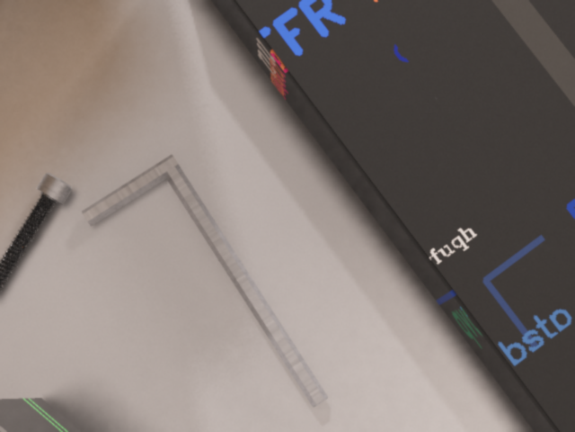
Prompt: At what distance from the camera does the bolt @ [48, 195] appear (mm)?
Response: Approximately 382 millimetres

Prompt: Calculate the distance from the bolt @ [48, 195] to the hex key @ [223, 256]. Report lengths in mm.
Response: Approximately 55 millimetres

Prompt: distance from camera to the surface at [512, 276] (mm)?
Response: Approximately 352 millimetres

